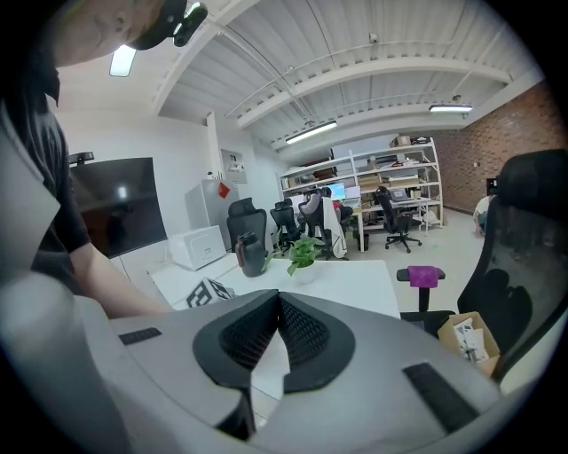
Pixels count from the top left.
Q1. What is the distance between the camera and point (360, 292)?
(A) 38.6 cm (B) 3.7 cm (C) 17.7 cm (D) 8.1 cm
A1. A

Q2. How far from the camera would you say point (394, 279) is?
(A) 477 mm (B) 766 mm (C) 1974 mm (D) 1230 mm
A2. D

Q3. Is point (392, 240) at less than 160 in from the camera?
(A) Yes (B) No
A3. A

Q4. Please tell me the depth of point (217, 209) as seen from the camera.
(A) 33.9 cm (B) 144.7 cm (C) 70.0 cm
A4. B

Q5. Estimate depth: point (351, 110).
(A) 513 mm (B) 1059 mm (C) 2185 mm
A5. C

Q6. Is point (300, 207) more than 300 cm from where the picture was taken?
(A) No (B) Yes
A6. A

